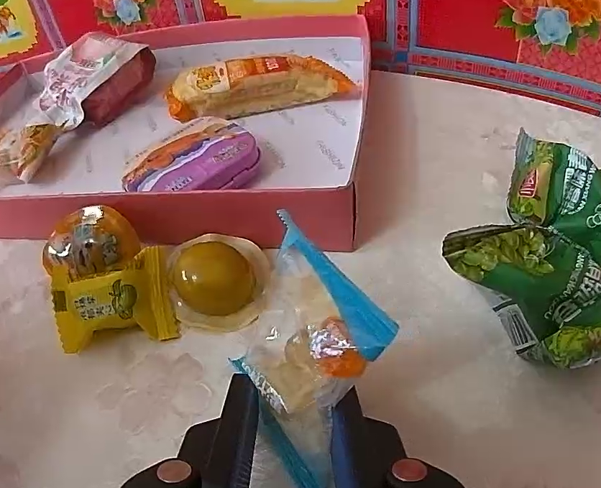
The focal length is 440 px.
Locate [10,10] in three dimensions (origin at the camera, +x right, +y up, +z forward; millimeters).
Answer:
(-241, 201, 274)

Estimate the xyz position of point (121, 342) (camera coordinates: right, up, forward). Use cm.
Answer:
(-5.8, -3.2, 13.3)

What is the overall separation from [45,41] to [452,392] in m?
0.377

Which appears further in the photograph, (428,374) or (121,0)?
(121,0)

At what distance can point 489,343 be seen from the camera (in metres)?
0.121

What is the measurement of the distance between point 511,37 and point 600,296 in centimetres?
16.6

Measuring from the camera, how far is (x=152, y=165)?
16.7cm

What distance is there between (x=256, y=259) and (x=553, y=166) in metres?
0.107

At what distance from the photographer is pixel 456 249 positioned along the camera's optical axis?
0.111 meters

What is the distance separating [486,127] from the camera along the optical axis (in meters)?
0.196

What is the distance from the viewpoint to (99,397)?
0.120m

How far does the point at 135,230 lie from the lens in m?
0.150

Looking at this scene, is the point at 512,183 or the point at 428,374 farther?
the point at 512,183

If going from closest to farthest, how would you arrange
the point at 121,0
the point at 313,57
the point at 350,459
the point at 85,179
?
the point at 350,459, the point at 85,179, the point at 313,57, the point at 121,0

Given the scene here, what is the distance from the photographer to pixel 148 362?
127mm

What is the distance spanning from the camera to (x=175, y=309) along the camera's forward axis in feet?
0.442

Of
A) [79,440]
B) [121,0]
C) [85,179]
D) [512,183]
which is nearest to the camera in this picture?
[79,440]

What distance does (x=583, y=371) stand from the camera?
0.110 meters

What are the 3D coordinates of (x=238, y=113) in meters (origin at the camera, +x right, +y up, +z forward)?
(-0.030, 0.064, 0.208)

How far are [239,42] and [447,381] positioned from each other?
0.224 m

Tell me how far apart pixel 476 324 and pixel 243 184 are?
0.335ft

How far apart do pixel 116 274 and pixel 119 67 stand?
0.144 meters

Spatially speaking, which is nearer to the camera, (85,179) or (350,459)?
(350,459)
